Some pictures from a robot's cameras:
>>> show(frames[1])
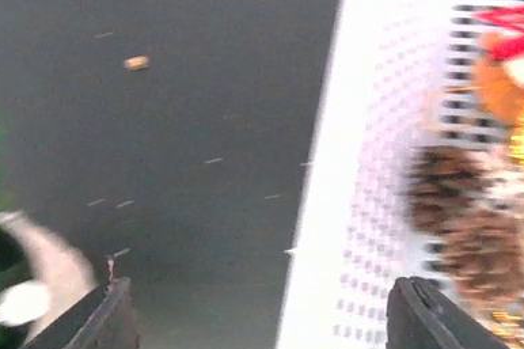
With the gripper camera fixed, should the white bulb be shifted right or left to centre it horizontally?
right
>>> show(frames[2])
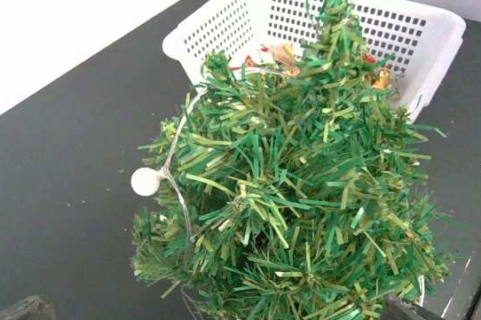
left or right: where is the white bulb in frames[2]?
left
